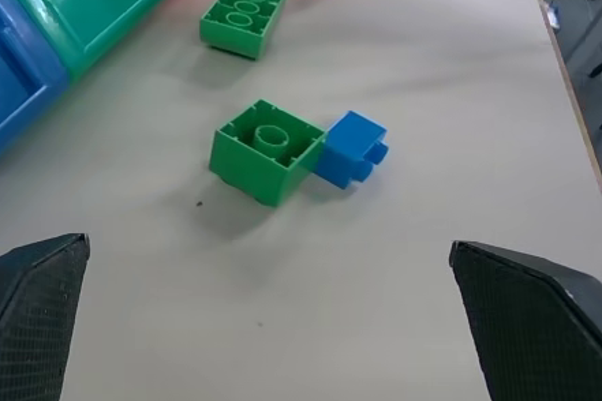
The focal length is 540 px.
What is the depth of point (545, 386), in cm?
7.3
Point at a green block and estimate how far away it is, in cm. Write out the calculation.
Location: (265, 152)
Endpoints: (243, 192), (284, 111)
Span in the image = sqrt((284 - 243)^2 + (192 - 111)^2) = 91 px
Actual span: about 3.6 cm
Distance from the camera = focal length * actual span / span in the image = 540 * 3.6 / 91 = 21.4 cm
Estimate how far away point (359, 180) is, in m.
0.22
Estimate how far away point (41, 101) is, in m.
0.18
